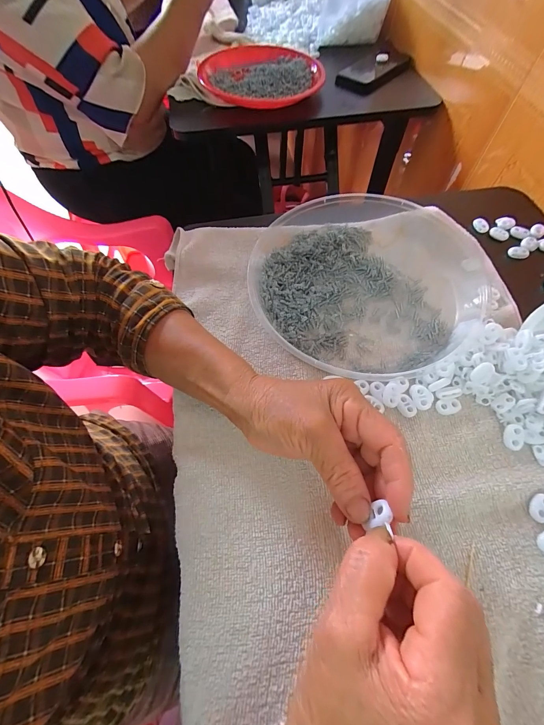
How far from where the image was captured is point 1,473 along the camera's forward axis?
18.5 cm

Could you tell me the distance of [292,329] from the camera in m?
0.311

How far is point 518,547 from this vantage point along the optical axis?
0.230m

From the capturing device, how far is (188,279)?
0.356 metres

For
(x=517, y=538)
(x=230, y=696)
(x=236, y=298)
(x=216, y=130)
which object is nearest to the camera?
(x=230, y=696)

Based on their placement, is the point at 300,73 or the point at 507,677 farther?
the point at 300,73

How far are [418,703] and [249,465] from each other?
0.557ft

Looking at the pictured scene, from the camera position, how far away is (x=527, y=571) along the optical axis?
22.2 cm

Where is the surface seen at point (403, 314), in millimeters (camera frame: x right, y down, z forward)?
(140, -52, 325)

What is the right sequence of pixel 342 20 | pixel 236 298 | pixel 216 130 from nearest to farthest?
1. pixel 236 298
2. pixel 216 130
3. pixel 342 20

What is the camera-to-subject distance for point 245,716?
7.43 inches

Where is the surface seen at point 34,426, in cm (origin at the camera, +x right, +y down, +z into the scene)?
(-17.6, 4.8, 22.7)

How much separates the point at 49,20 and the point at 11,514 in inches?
30.13

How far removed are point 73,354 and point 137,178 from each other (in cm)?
63.8

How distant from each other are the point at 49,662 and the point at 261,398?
0.699 feet

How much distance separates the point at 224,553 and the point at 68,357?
22.7 cm

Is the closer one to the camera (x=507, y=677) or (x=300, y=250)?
(x=507, y=677)

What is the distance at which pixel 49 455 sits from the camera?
0.713 ft

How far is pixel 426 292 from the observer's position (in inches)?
13.24

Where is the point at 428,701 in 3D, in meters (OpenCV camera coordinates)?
(0.056, 0.121, 0.108)

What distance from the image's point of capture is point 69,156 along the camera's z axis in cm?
69.1

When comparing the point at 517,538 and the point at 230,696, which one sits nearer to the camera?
the point at 230,696

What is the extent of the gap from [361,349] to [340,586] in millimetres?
212
